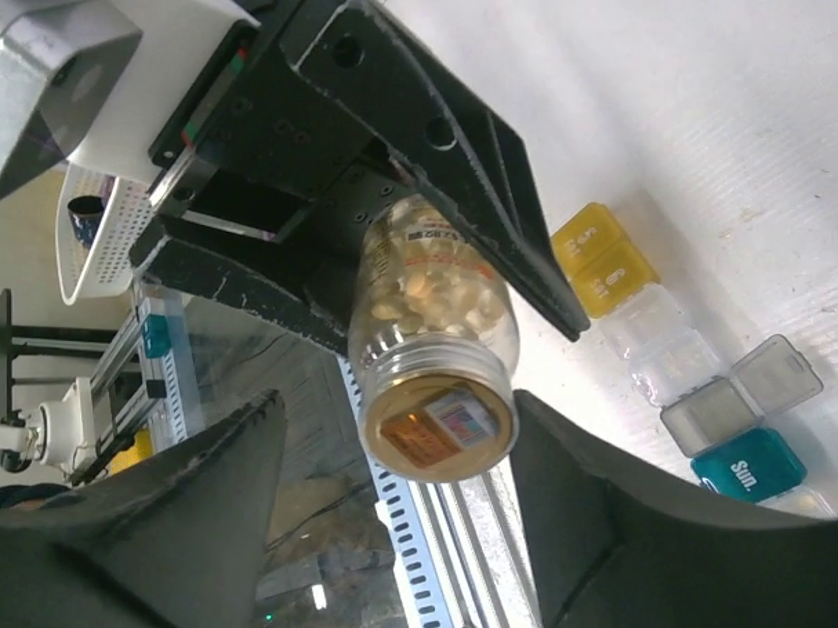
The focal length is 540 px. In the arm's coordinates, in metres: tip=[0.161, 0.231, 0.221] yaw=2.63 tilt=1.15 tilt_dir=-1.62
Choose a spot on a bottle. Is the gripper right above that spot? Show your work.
Bottle: at (434, 331)
Spot straight below the gripper: (647, 389)
Gap right in the image ≈ 0.018 m, ignoring height (the point only appears left of the landing spot because of the viewpoint)
Gap up in the image ≈ 0.017 m
Image right, in the arm's axes = (cos(yaw), sin(yaw)) = (cos(2.63), sin(2.63)) = (-0.872, 0.490)
Image up, in the arm's axes = (-sin(yaw), cos(yaw)) = (-0.490, -0.872)
Move = gap right * image right + gap up * image up = 0.018 * (-0.872, 0.490) + 0.017 * (-0.490, -0.872) = (-0.024, -0.006) m
Target = tip + move = (0.161, 0.231) + (-0.024, -0.006) = (0.137, 0.225) m
Distance to move = sqrt((-0.024)^2 + (-0.006)^2) = 0.025 m
Lined up (within 0.02 m)? 0.025 >= 0.02, so no
